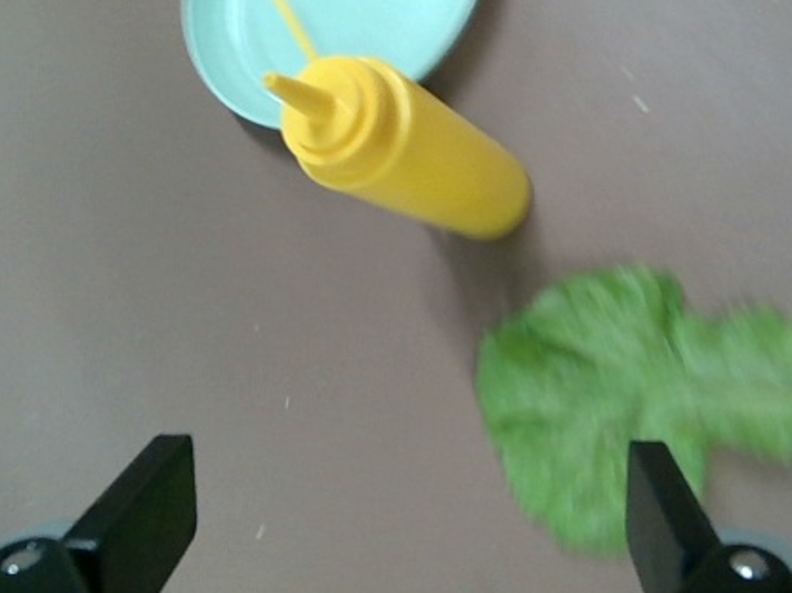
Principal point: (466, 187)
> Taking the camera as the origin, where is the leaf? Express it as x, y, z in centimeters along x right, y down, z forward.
[6.2, 7.8, 32.6]
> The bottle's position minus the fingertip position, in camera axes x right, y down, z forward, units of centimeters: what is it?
[-2.0, -7.6, 7.3]
